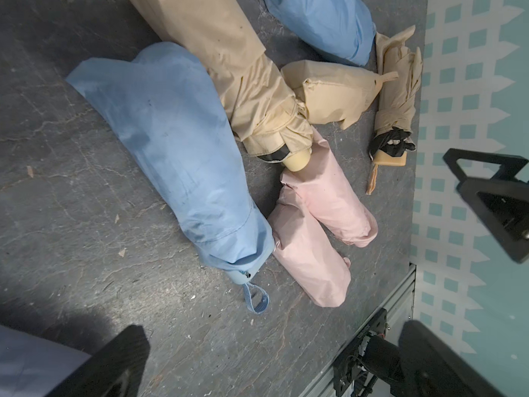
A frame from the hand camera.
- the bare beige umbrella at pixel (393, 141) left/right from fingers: Right: 19.9 cm.
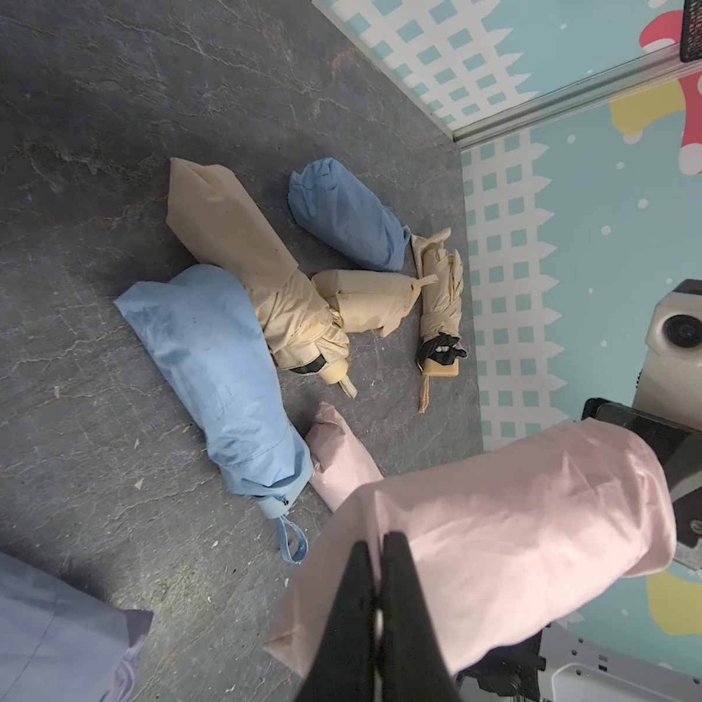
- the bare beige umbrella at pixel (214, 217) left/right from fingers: Left: 10.2 cm.
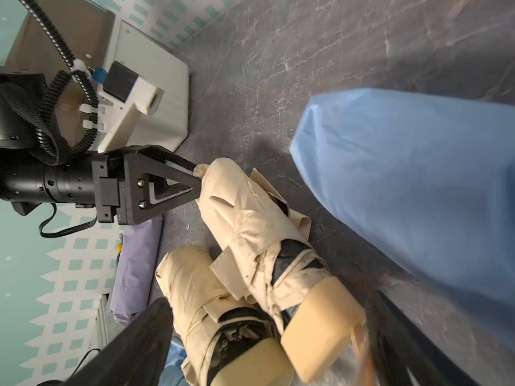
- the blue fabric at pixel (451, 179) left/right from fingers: Right: 7.0 cm.
